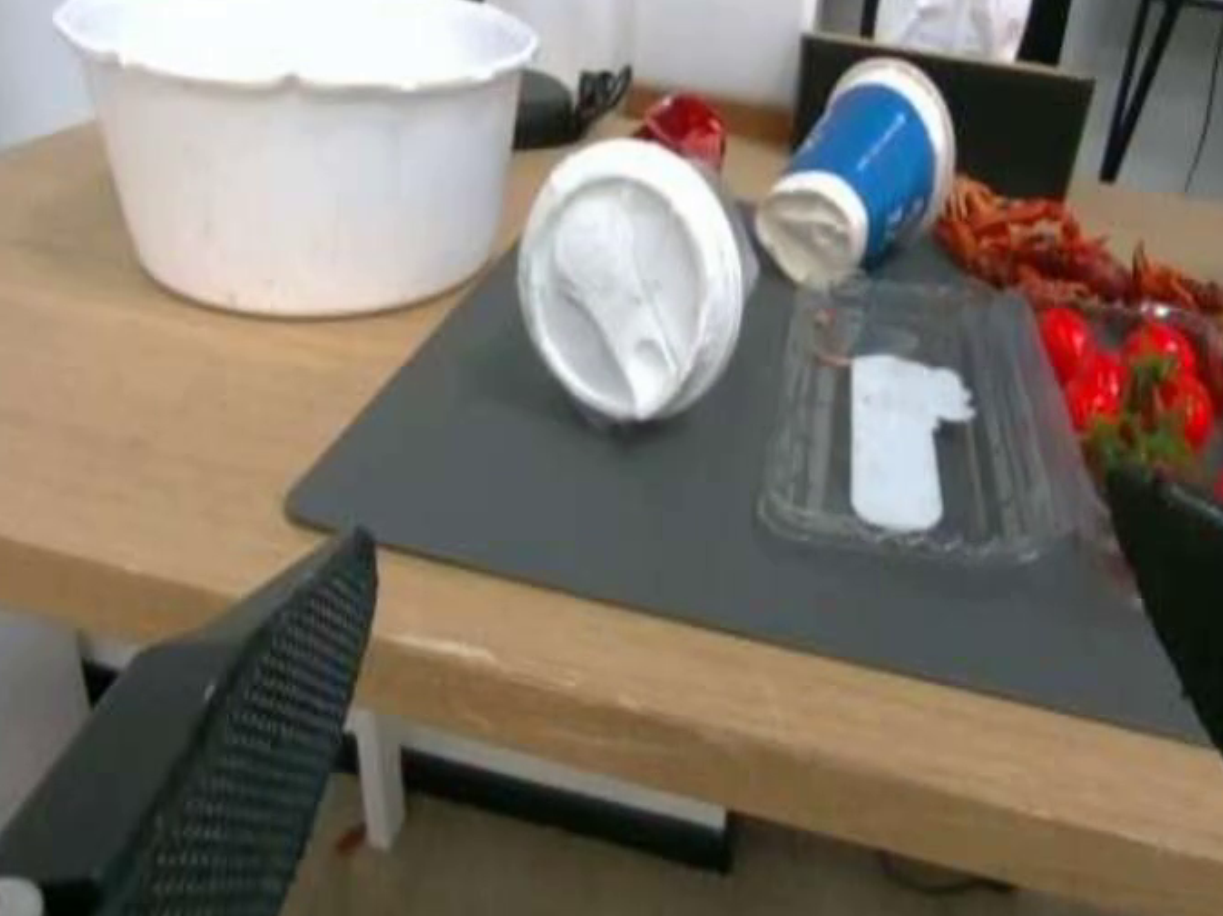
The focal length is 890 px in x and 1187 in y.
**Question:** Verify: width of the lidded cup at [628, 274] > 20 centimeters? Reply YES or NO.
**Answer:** NO.

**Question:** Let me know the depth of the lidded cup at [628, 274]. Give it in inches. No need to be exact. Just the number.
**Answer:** 14

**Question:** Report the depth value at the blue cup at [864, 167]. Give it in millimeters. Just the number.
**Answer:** 499

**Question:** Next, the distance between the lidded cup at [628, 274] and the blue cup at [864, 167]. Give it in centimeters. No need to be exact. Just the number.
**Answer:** 21

